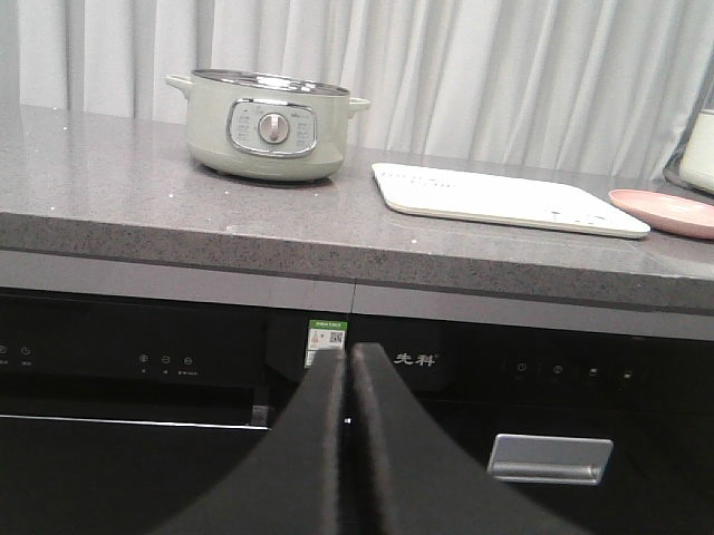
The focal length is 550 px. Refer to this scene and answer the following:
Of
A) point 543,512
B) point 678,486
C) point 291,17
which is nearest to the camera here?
point 543,512

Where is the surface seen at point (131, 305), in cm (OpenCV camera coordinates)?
(-23.3, 6.7, 60.5)

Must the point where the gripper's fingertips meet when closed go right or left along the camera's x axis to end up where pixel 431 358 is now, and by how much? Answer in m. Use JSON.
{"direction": "right", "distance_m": 0.103}

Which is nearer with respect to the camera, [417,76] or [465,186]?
[465,186]

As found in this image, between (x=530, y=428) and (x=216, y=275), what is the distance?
442 millimetres

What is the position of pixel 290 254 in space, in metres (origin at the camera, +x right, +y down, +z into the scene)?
(-0.058, 0.011, 0.590)

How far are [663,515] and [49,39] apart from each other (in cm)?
132.7

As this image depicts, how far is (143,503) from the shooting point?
0.692m

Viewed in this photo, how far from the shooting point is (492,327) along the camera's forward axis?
656mm

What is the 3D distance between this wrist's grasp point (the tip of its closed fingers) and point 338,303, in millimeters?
507

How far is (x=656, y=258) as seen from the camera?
2.269 feet

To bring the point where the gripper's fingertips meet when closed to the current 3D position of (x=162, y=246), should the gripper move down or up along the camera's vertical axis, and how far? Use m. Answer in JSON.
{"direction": "up", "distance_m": 0.027}

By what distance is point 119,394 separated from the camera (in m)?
0.643

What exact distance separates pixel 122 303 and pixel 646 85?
1.141 m

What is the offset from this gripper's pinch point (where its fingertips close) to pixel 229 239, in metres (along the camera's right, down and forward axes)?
(-0.122, -0.036, 0.458)

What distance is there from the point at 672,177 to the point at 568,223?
664mm

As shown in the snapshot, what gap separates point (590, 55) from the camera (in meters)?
1.156

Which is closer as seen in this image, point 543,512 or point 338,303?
point 543,512

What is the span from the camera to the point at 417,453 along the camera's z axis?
77 mm

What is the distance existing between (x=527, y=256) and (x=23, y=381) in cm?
58.7

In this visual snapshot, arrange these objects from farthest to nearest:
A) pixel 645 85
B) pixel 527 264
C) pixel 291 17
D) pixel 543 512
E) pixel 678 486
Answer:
pixel 645 85, pixel 291 17, pixel 678 486, pixel 527 264, pixel 543 512

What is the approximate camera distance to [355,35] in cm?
110.5

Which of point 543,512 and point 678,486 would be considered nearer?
point 543,512

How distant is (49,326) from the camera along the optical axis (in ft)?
1.983

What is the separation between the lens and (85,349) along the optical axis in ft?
2.029

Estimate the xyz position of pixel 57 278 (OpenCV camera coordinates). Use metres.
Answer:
(-0.303, 0.036, 0.585)

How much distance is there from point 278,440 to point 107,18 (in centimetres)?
118.9
